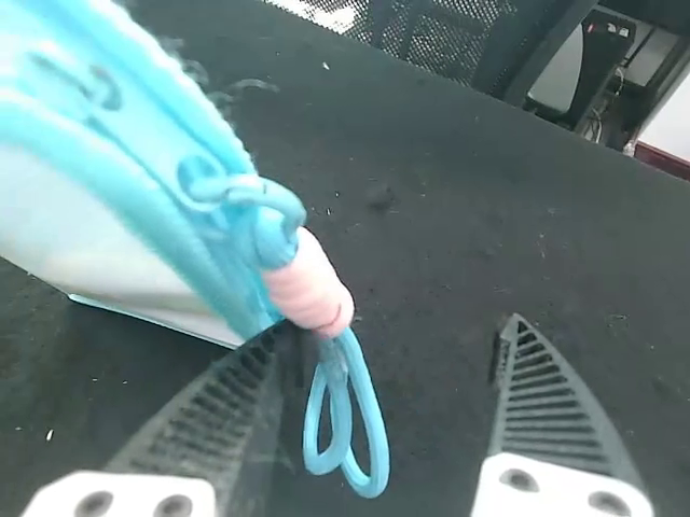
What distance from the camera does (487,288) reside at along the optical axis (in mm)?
285

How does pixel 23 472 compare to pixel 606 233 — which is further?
pixel 606 233

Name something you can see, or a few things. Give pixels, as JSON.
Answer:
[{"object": "pink bead", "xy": [314, 292]}]

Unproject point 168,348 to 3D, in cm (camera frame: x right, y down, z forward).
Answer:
(-8.9, 4.4, 23.7)

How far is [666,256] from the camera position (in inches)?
12.60

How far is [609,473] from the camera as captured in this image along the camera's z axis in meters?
0.079

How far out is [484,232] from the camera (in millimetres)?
311

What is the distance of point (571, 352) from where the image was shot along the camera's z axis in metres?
0.267

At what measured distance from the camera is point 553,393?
0.319 ft

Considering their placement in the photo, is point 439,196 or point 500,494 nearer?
point 500,494

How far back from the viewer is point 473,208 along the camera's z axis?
12.67 inches

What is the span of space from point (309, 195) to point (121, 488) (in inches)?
9.79

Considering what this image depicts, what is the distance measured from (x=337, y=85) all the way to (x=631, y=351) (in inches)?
10.78

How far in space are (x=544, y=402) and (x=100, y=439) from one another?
0.630 ft

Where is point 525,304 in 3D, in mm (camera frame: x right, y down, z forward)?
(100, 26, 282)

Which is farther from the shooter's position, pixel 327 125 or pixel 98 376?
pixel 327 125

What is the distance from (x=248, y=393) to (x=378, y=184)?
0.242 metres

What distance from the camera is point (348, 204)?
309 mm
